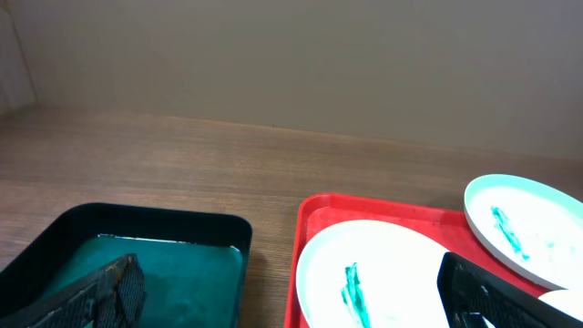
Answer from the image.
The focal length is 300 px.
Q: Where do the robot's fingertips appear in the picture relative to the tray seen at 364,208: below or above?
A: In the picture, the robot's fingertips are below the tray seen at 364,208.
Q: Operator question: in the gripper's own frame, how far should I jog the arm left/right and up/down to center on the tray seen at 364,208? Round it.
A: You'd move 10 cm to the right and 16 cm down.
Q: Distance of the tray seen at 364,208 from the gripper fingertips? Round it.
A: 32 cm away.
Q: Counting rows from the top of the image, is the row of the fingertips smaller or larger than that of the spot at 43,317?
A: The row number is smaller for the fingertips.
